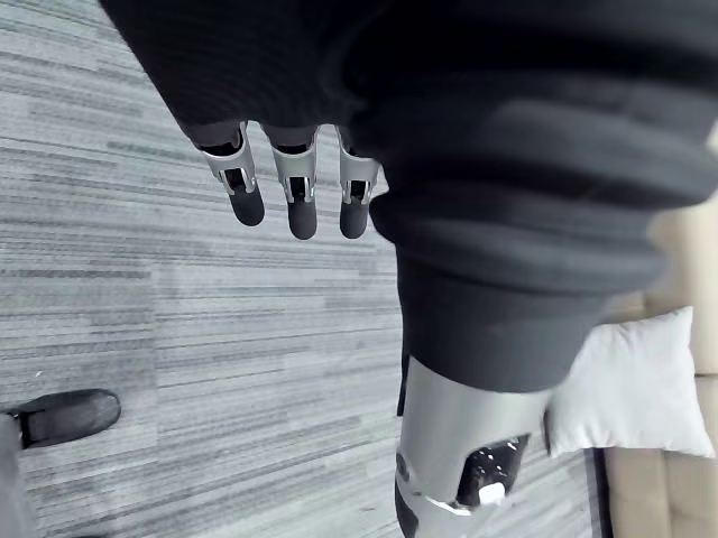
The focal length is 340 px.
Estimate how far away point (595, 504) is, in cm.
124.7
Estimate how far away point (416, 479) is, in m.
0.097
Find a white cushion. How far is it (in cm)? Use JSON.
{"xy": [634, 385], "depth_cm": 102.1}
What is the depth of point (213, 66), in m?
0.069
